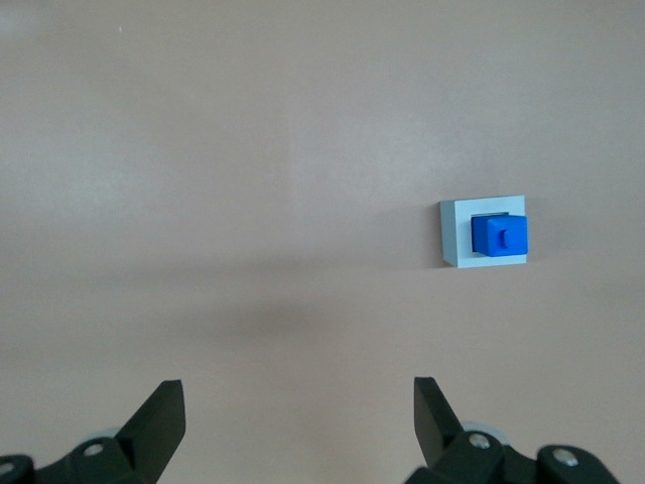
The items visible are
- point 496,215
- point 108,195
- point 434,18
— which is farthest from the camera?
point 108,195

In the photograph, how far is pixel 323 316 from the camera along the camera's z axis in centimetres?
61.6

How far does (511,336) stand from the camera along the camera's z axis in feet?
1.987

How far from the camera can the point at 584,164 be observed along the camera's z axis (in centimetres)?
57.6

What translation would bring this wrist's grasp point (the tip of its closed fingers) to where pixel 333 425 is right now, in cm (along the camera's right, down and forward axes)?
(2.0, 24.5, 47.7)

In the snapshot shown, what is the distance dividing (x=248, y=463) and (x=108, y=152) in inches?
21.84

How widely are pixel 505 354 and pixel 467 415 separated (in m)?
0.118

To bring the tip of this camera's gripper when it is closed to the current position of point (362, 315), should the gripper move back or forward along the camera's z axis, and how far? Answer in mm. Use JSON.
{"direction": "forward", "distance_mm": 458}

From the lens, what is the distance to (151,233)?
615 mm

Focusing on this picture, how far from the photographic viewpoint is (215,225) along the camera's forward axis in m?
0.610

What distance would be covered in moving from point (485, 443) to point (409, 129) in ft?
1.787

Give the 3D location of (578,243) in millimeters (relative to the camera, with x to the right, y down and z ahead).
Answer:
(384, 1, 587)

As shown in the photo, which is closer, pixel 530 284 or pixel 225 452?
pixel 530 284

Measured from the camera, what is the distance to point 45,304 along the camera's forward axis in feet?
2.081

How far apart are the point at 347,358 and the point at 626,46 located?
2.034 ft

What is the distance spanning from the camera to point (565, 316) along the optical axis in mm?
598

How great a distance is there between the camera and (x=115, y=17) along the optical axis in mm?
585

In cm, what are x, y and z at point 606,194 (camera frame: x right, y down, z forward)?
(42.0, -7.3, 57.9)

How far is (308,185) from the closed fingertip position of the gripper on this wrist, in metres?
0.465

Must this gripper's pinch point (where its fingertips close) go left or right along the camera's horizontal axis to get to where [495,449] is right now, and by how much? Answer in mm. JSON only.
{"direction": "right", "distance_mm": 50}

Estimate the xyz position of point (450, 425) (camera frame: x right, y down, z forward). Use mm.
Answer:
(33, 49, 103)

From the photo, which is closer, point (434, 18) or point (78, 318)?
point (434, 18)

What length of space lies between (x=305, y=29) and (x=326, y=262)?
0.351 metres

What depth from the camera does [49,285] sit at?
63.1cm

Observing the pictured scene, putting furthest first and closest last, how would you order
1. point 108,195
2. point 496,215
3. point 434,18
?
point 108,195 → point 434,18 → point 496,215

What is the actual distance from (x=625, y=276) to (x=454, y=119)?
0.357 metres
